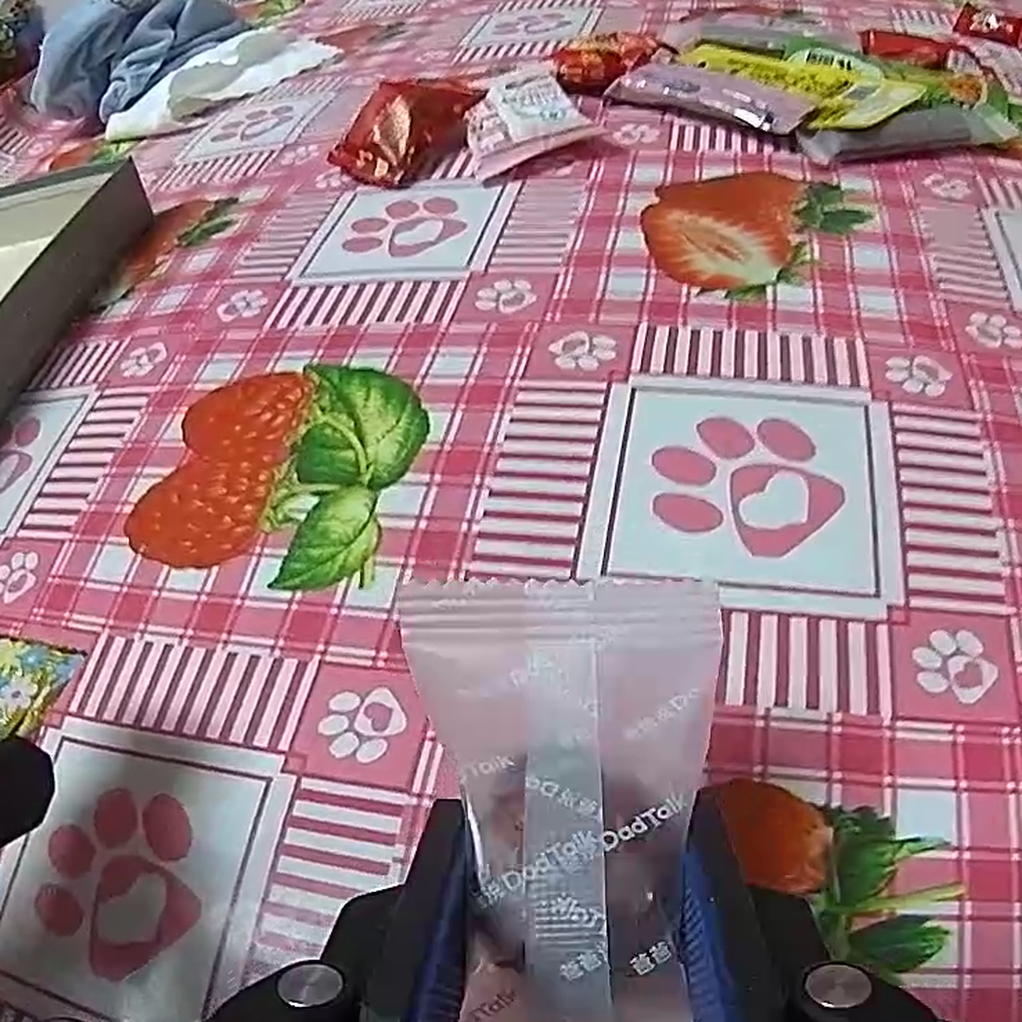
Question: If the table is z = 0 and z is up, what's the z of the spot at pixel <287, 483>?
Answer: 0.0 cm

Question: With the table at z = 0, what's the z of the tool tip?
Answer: 3.2 cm

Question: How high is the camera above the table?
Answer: 15.9 cm

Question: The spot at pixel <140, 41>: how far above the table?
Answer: 4.6 cm

